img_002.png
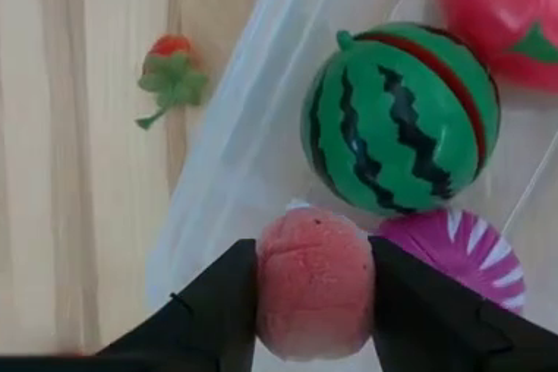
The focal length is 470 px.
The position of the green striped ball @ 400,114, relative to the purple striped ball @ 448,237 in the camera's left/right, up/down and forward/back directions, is 2.1 centimeters left, 3.7 centimeters up and 1.9 centimeters back.
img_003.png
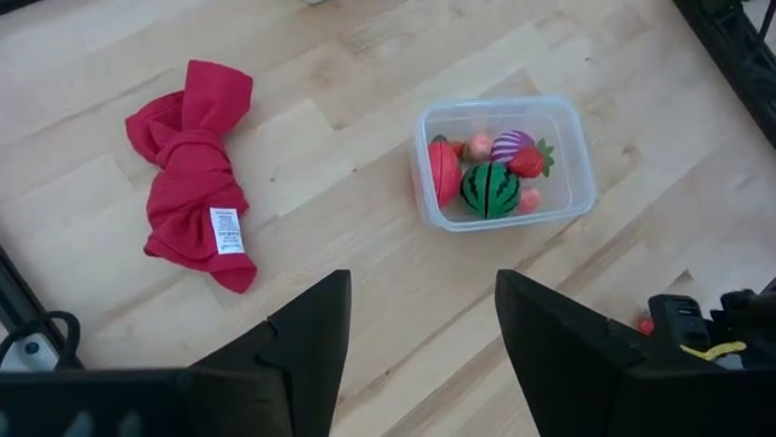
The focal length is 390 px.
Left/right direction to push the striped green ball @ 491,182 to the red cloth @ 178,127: left.
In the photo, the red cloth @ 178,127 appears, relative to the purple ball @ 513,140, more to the left.
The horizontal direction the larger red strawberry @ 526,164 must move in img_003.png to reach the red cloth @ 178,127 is left.
